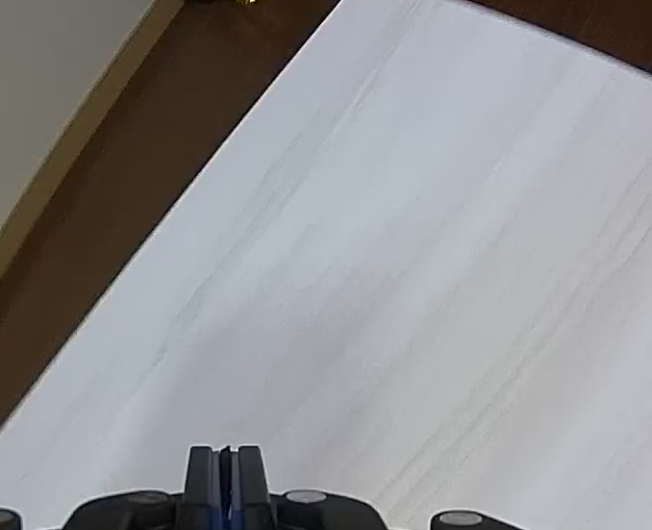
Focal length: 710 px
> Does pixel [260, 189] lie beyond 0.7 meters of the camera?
No
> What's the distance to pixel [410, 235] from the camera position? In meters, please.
Pixel [410, 235] sits about 0.365 meters away.
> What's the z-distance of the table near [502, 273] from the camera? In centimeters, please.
32.0 centimeters, roughly.
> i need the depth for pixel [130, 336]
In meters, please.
I'd estimate 0.457 meters.
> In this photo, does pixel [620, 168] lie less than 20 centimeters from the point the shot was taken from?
No
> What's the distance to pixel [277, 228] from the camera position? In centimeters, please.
42.5 centimeters, roughly.
